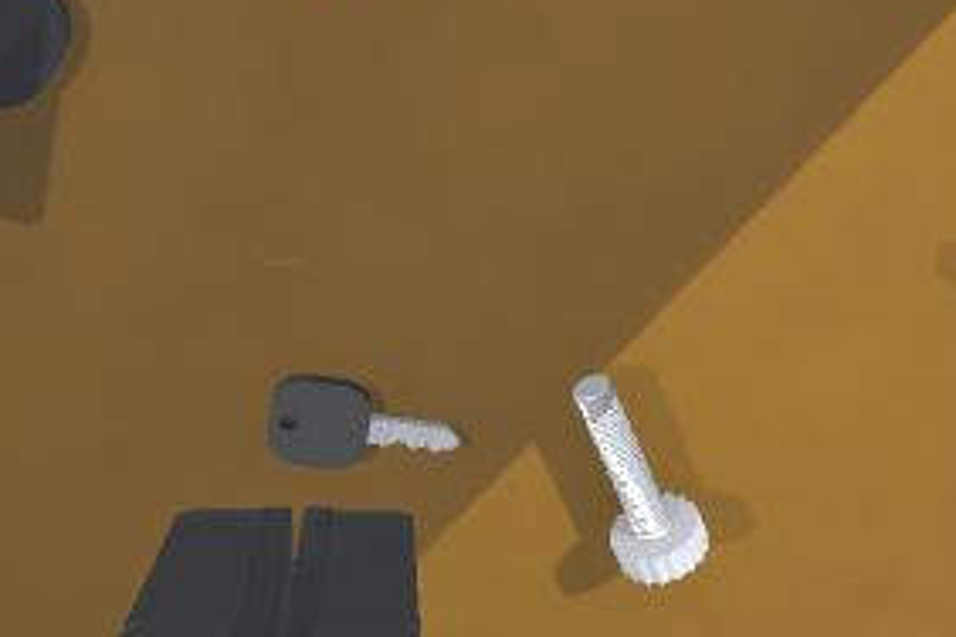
| end effector lateral offset to the bolt | Right 5.4 cm |
| fingertip distance (the key at (340,425)) | 13.2 cm |
| pixel (625,374) distance (gripper tips) | 14.0 cm |
